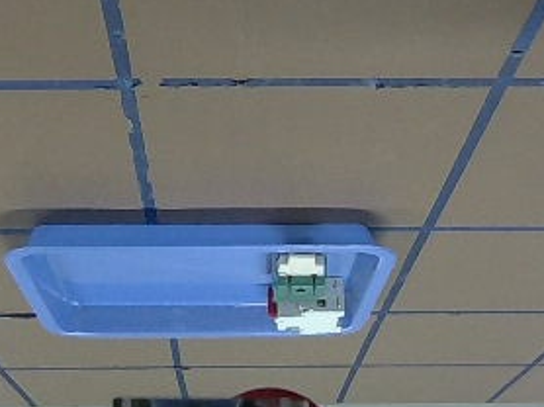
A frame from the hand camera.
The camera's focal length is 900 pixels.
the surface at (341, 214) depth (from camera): 76.1 centimeters
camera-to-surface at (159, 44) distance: 52.4 centimeters
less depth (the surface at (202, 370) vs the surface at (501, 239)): the surface at (501, 239)
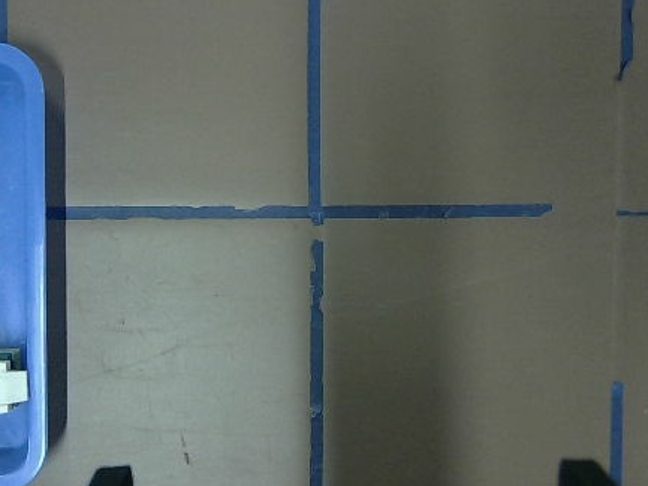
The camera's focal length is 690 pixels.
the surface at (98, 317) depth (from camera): 53.2 centimeters
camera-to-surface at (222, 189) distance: 53.2 centimeters
